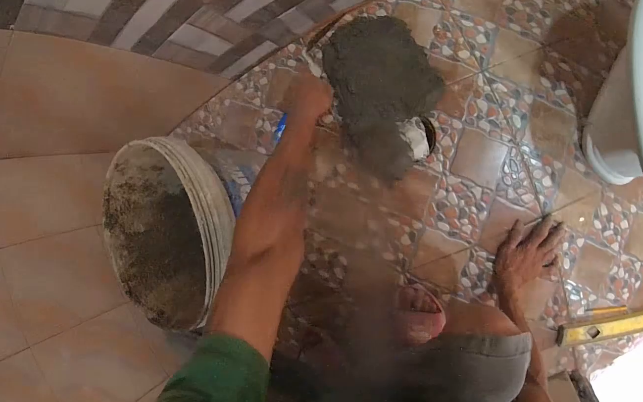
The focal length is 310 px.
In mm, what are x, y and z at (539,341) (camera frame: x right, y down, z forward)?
(444, 307, 472)

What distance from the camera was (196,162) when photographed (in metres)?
0.38

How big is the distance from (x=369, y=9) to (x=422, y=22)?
11.5 centimetres

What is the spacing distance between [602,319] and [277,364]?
81.0 cm

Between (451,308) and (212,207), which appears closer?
(212,207)

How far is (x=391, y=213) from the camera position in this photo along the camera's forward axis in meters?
0.57

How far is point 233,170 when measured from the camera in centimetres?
47.1

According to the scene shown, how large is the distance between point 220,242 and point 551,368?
2.381ft

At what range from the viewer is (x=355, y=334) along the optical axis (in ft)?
2.09

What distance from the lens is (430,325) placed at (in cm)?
56.7

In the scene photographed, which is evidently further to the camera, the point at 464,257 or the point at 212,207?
the point at 464,257

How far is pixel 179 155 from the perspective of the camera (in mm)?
368

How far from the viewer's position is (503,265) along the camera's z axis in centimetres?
49.3

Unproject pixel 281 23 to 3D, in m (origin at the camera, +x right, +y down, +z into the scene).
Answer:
(-0.092, -0.347, 0.527)

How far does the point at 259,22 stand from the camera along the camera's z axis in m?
0.50

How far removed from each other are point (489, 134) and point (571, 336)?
0.48 meters

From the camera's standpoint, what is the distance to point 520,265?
0.48 meters

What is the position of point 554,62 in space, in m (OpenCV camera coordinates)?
(0.420, -0.263, 0.400)

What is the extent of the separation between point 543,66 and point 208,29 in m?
0.62

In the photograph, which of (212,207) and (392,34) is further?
(392,34)

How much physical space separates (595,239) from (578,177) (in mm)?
133
